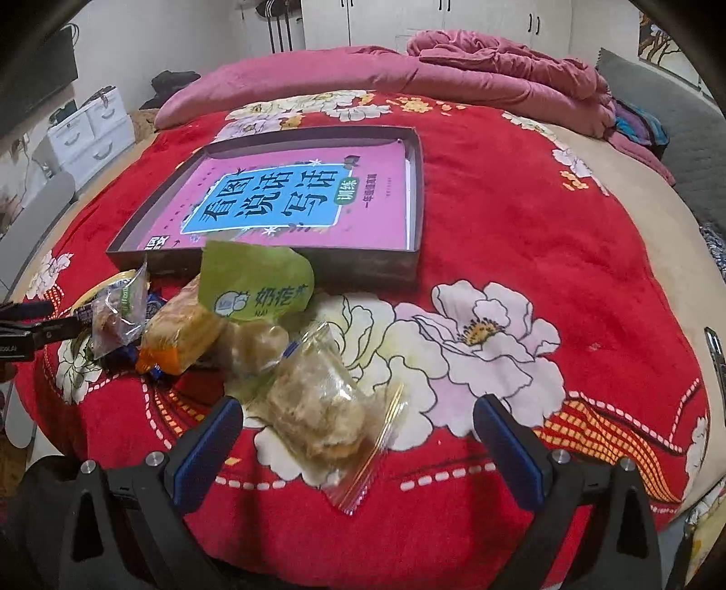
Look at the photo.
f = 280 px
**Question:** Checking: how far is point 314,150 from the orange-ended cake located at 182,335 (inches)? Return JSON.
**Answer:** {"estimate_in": 11.6}

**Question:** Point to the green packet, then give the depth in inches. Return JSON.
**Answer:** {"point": [257, 280], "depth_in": 5.0}

